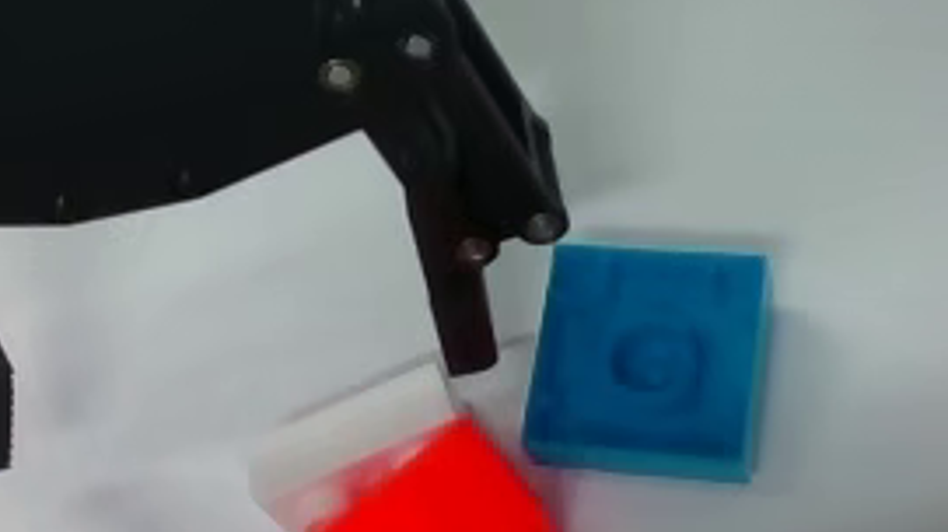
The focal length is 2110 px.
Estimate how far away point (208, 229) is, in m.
0.34
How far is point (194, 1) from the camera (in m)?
0.22
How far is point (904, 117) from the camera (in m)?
0.32
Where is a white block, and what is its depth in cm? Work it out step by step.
Pixel: (351, 439)
Opposite edges: (261, 502), (442, 376)
Span in the image = sqrt((442 - 261)**2 + (502 - 376)**2) = 221 px
Real span ~ 3.1 cm
Depth = focal length * real span / span in the image = 2110 * 3.1 / 221 = 29.6 cm
